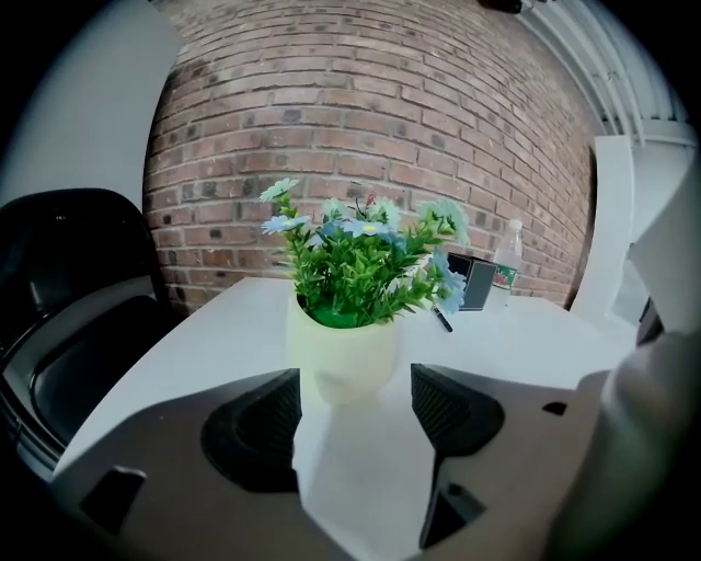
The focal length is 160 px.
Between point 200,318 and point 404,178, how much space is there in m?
0.505

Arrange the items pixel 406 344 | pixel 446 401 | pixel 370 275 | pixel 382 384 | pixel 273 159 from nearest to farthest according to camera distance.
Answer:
pixel 446 401, pixel 370 275, pixel 382 384, pixel 406 344, pixel 273 159

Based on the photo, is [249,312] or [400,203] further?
[400,203]

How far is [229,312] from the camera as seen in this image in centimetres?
23.9

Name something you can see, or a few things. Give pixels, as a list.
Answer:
- pale yellow pot [342,356]

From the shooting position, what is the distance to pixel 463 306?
0.327 m

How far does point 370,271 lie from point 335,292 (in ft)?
0.126

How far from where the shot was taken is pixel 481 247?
0.438 metres

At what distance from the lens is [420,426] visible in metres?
0.115

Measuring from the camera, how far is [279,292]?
33.6 centimetres

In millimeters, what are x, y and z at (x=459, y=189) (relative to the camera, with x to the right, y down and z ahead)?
(290, -254, 370)

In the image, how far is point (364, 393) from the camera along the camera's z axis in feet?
0.481

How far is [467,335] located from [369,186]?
37.1cm

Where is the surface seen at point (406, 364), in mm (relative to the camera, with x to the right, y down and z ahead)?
(67, 103, 189)

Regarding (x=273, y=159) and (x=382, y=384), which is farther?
(x=273, y=159)

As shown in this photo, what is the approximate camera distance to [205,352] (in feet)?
0.509

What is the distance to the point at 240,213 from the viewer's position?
13.32 inches

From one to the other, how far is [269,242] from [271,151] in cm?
21.7
